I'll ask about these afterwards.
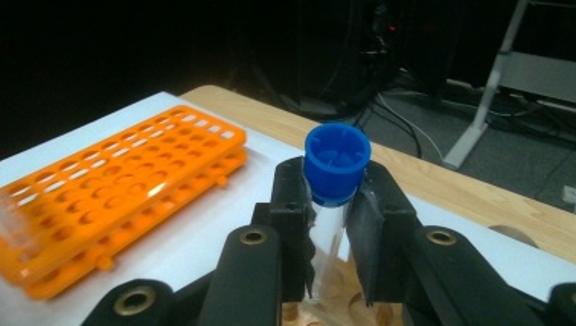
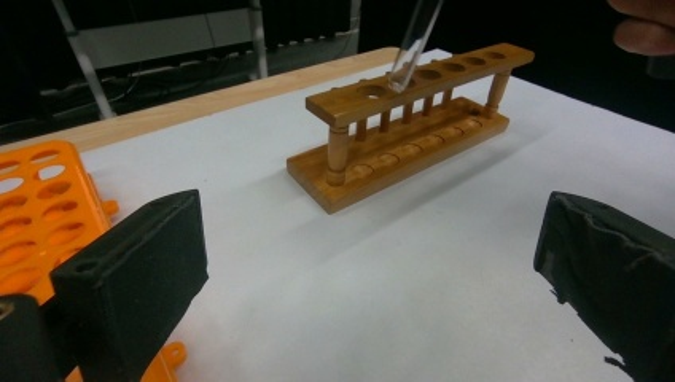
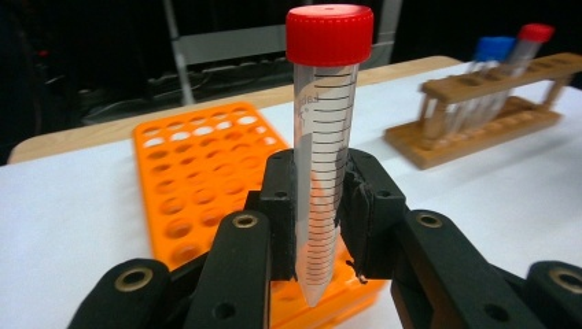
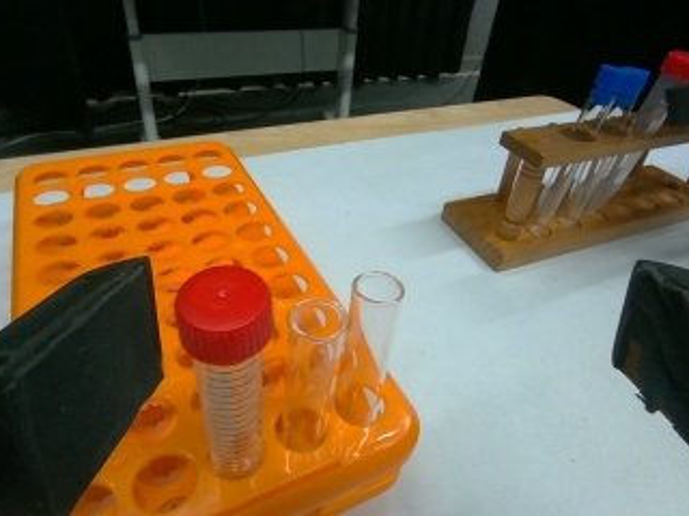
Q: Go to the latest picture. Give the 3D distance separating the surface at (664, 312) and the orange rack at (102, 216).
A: Best guess: 25 centimeters.
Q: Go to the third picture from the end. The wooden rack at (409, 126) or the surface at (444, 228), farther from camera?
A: The wooden rack at (409, 126) is further away.
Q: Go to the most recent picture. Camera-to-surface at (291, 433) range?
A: Roughly 15 centimeters.
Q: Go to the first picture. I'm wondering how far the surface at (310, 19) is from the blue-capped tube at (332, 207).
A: Best guess: 147 centimeters.
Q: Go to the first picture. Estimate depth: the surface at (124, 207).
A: Maybe 29 centimeters.
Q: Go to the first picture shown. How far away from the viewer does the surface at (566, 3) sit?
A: Maybe 134 centimeters.
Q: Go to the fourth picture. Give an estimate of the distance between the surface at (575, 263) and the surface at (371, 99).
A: Roughly 212 centimeters in a straight line.
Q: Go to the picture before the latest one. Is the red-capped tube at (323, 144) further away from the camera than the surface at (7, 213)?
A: nope
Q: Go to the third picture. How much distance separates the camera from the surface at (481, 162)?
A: Maybe 33 centimeters.
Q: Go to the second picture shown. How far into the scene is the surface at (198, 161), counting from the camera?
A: The camera is 32 centimeters from the surface at (198, 161).
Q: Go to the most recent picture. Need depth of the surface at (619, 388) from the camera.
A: It's roughly 24 centimeters from the lens.
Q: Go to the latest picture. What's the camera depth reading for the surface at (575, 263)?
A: Depth: 33 centimeters.
